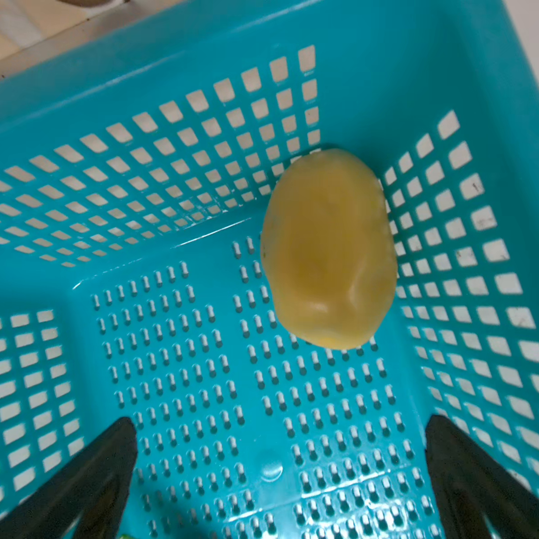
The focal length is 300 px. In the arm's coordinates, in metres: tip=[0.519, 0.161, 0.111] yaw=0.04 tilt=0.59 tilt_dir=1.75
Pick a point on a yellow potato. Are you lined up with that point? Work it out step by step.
Yellow potato: pixel (329, 255)
Going straight down, the gripper lands at: (291, 367)
Error right in the picture ≈ 0.019 m
Error up in the picture ≈ 0.058 m
Picture right, in the arm's axes = (cos(yaw), sin(yaw)) = (cos(0.04), sin(0.04)) = (0.999, 0.040)
Picture up, in the arm's axes = (-sin(yaw), cos(yaw)) = (-0.040, 0.999)
Move = error right * picture right + error up * picture up = 0.019 * (0.999, 0.040) + 0.058 * (-0.040, 0.999) = (0.017, 0.059) m
New position = tip + move = (0.519, 0.161) + (0.017, 0.059) = (0.536, 0.220) m
Length of the move = sqrt(0.017^2 + 0.059^2) = 0.061 m
Lined up (within 0.02 m)? 0.061 >= 0.02, so no
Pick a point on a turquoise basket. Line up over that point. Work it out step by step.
Turquoise basket: pixel (53, 285)
Going straight down, the gripper lands at: (291, 367)
Error right in the picture ≈ -0.146 m
Error up in the picture ≈ 0.048 m
Picture right, in the arm's axes = (cos(yaw), sin(yaw)) = (cos(0.04), sin(0.04)) = (0.999, 0.040)
Picture up, in the arm's axes = (-sin(yaw), cos(yaw)) = (-0.040, 0.999)
Move = error right * picture right + error up * picture up = -0.146 * (0.999, 0.040) + 0.048 * (-0.040, 0.999) = (-0.148, 0.042) m
New position = tip + move = (0.519, 0.161) + (-0.148, 0.042) = (0.371, 0.203) m
Length of the move = sqrt((-0.148)^2 + 0.042^2) = 0.154 m
Lined up to begin with (within 0.02 m)? 0.154 >= 0.02, so no
